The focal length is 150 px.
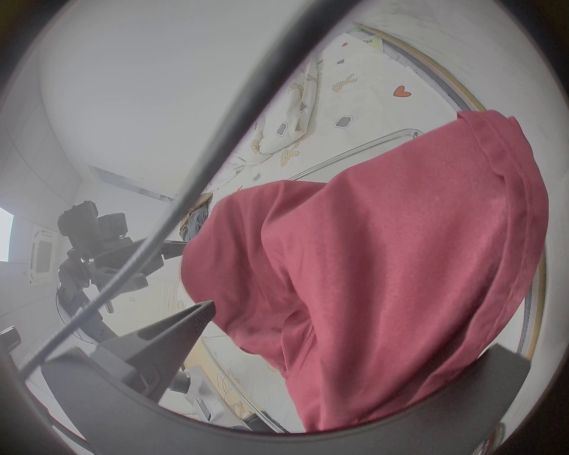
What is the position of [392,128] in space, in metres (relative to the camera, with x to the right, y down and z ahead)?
(0.193, -0.177, 0.208)

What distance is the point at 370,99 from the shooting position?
250 mm

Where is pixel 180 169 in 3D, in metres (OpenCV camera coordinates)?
(-1.276, -0.715, 1.597)

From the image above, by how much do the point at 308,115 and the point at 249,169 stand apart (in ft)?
1.126

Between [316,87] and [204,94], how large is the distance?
85.2cm

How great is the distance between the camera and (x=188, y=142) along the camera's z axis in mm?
1193

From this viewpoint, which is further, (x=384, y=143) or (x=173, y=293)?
(x=173, y=293)

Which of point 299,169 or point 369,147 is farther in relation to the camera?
point 299,169

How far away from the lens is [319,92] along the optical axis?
396 millimetres

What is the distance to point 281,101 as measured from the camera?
42.5 centimetres

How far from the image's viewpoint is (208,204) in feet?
3.520

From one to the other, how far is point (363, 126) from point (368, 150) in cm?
6.9

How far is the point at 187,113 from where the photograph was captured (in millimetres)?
895

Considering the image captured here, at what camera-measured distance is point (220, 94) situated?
774mm

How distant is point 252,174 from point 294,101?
309 millimetres

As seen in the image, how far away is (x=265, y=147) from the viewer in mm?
463

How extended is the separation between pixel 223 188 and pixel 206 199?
9.86 inches

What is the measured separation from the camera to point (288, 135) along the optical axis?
0.380m

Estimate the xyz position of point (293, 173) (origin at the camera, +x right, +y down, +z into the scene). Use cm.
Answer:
(2.5, -14.2, 38.6)

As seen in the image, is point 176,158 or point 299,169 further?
point 176,158

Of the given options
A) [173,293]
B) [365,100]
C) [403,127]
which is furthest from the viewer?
[173,293]

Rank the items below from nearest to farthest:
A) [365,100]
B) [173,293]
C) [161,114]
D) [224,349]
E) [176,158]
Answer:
1. [365,100]
2. [224,349]
3. [161,114]
4. [176,158]
5. [173,293]

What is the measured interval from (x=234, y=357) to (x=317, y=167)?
0.587 meters
